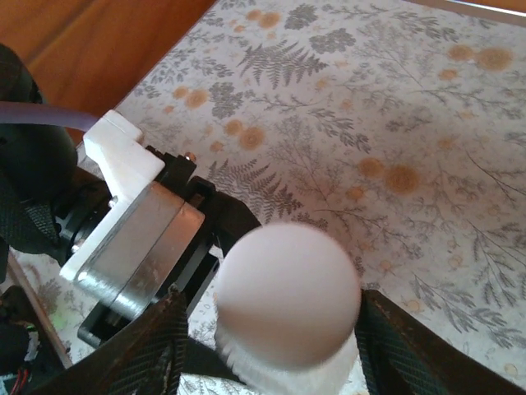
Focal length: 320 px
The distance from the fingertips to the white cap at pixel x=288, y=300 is 1.7 centimetres.
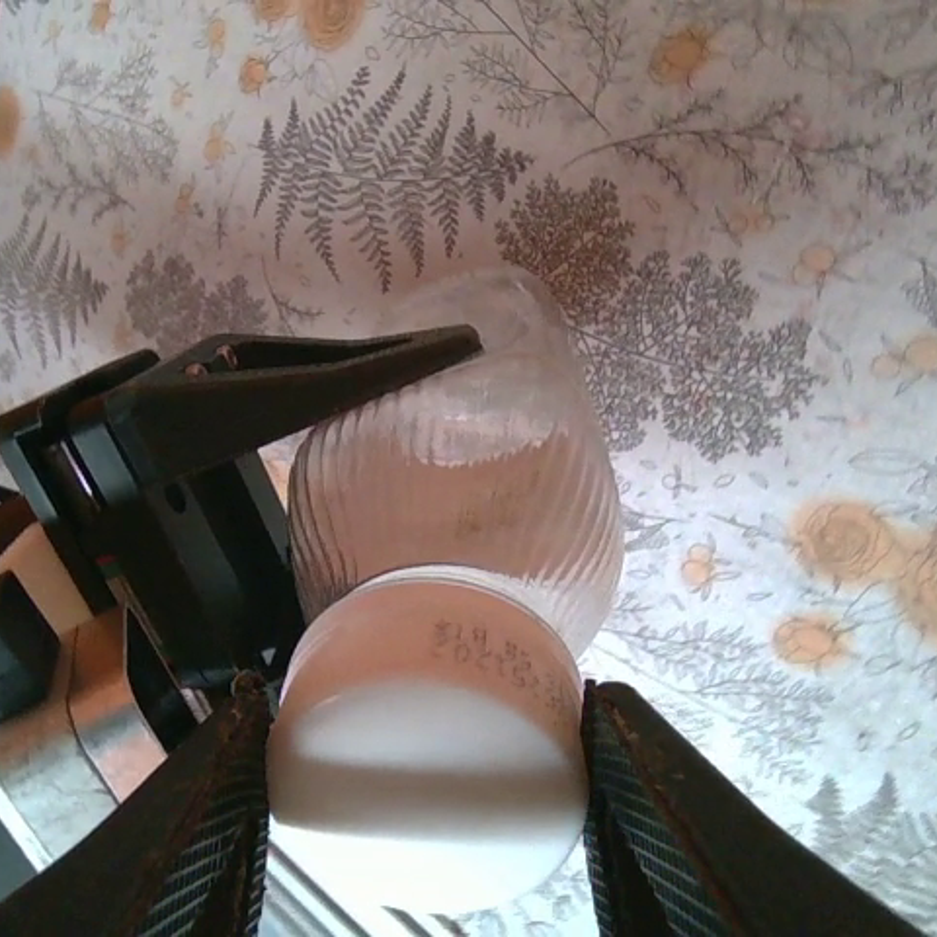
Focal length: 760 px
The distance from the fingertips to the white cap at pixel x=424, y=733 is 1.1 centimetres.
